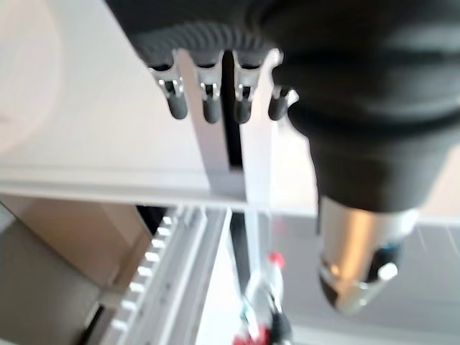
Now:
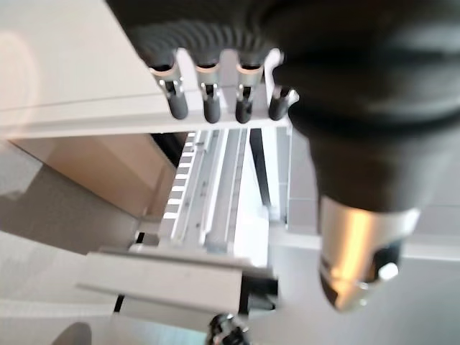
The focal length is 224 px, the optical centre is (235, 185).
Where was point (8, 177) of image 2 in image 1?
out of view
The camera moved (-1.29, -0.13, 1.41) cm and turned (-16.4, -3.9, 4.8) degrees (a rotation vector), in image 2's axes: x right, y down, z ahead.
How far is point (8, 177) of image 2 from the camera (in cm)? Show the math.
Same point in image 1: out of view, so can't triangulate
Depth ≈ 74.6 cm
